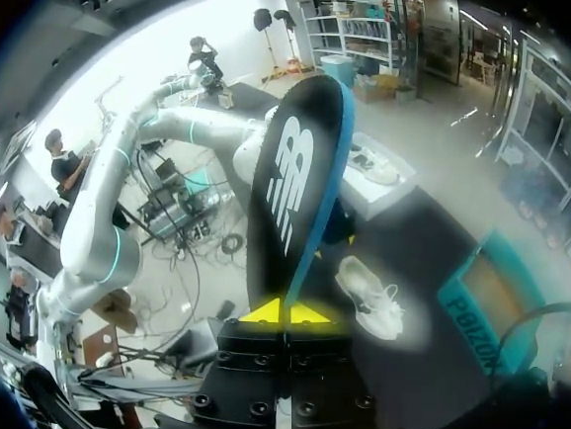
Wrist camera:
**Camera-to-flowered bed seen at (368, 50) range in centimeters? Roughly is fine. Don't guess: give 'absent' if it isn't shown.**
absent

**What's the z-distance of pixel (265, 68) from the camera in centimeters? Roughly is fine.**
about 397 cm

